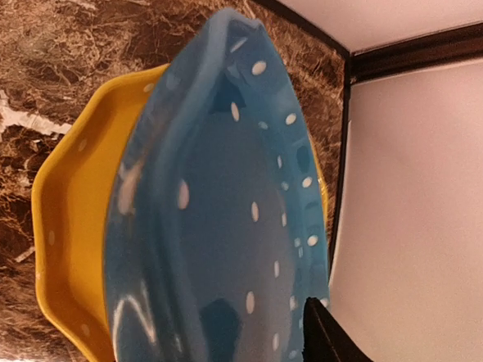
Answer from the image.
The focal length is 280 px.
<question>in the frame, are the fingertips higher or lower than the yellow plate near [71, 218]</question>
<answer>In the frame, the fingertips appear lower than the yellow plate near [71, 218].</answer>
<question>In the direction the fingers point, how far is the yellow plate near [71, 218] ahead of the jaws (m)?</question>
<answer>The remaining forward travel before the fingers are even with the yellow plate near [71, 218] is 0.025 m.</answer>
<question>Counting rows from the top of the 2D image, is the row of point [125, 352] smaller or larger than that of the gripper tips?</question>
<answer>The row number is larger for point [125, 352].</answer>
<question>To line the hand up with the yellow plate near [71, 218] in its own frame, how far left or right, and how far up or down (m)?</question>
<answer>To center the yellow plate near [71, 218] on the tool axis, the gripper moves 0.077 m to the left and 0.021 m up.</answer>
